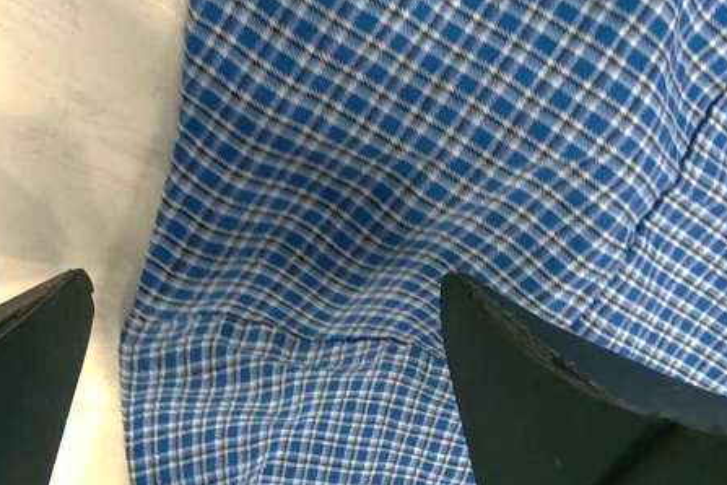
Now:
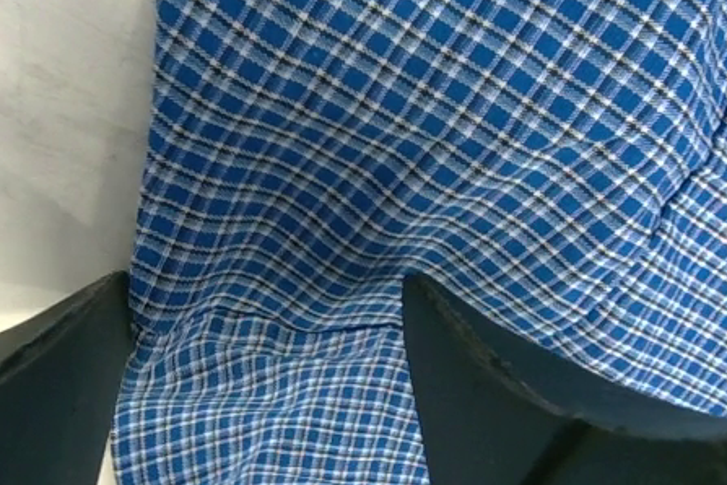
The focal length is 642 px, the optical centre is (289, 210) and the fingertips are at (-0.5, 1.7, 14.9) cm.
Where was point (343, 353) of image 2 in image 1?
[345, 365]
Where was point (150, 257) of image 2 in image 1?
[163, 255]
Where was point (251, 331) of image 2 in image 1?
[259, 338]
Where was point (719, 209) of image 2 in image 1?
[691, 228]
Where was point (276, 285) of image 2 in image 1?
[282, 297]
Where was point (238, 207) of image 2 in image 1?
[247, 225]
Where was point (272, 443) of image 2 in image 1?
[279, 455]
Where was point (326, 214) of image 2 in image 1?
[329, 229]
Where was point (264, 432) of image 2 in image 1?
[271, 443]
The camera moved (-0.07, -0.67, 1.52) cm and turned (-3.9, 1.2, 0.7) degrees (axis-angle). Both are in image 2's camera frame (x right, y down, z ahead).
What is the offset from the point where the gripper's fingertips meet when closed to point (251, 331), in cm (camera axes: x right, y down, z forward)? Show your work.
Match in image 1: (259, 338)
Lens distortion: small
Without the rotation = (259, 338) rotated by (3.9, -1.2, -0.7) degrees = (247, 294)
Shift in y = 294 − 331 = -37 px
Pixels from centre = 294 − 210 = 84 px
Depth = (focal length × move down − pixels from centre × move ahead) ÷ shift = (642 × (-0.67) − 84 × 1.52) ÷ (-37) = (-430.14 − 127.68) ÷ (-37) = -557.82 ÷ (-37) = 15.1 cm
Right of the camera = (x − centre x) × depth ÷ focal length = (251 − 289) × 15.1 ÷ 642 = -0.9 cm
Down from the camera = (y − centre y) × depth ÷ focal length = (331 − 210) × 15.1 ÷ 642 = 2.8 cm
From the fingertips = (right, down, depth) − fingertips = (-0.9, 2.8, 15.1) − (-0.5, 1.7, 14.9) = (-0.4, 1.1, 0.2) cm
Between the fingers? yes
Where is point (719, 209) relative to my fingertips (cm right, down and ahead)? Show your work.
Match in image 1: (691, 228)
Lens distortion: small
Without the rotation = (691, 228) rotated by (3.9, -1.2, -0.7) degrees = (673, 180)
Shift in x = 673 − 719 = -46 px
Pixels from centre = 673 − 289 = 384 px
Depth = (focal length × move right − pixels from centre × move ahead) ÷ shift = (642 × (-0.07) − 384 × 1.52) ÷ (-46) = (-44.94 − 583.68) ÷ (-46) = -628.62 ÷ (-46) = 13.7 cm
Right of the camera = (x − centre x) × depth ÷ focal length = (719 − 289) × 13.7 ÷ 642 = 9.2 cm
Down from the camera = (y − centre y) × depth ÷ focal length = (209 − 210) × 13.7 ÷ 642 = 0.0 cm
From the fingertips = (right, down, depth) − fingertips = (9.2, 0.0, 13.7) − (-0.5, 1.7, 14.9) = (9.7, -1.7, -1.2) cm
Between the fingers? no
